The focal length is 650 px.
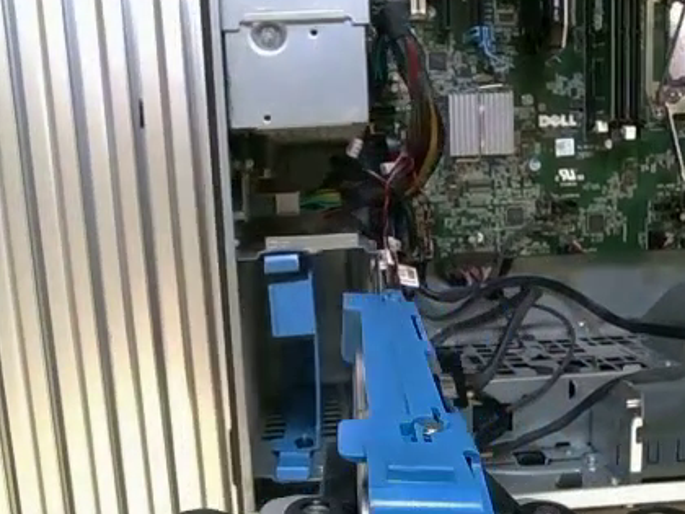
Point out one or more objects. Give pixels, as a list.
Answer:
- cables (565, 322)

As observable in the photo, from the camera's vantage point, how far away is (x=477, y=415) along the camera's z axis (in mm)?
384

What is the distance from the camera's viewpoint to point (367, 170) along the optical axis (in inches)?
16.99

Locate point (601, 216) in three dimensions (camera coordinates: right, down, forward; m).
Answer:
(0.185, -0.029, 0.460)

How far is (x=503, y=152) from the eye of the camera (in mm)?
446

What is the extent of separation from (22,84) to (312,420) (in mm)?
315

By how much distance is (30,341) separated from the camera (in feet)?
1.578

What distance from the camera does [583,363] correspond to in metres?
0.408

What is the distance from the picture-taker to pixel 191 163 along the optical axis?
471mm

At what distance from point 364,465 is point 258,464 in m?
0.230

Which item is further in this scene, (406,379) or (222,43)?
(222,43)

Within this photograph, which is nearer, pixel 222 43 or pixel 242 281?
pixel 222 43

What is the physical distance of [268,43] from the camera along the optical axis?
11.65 inches

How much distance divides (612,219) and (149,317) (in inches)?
13.60

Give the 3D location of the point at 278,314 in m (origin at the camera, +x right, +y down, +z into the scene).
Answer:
(-0.031, 0.028, 0.317)

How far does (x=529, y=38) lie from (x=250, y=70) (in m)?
0.234

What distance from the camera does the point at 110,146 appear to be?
46.9 cm

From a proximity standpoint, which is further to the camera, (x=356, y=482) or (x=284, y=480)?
(x=284, y=480)
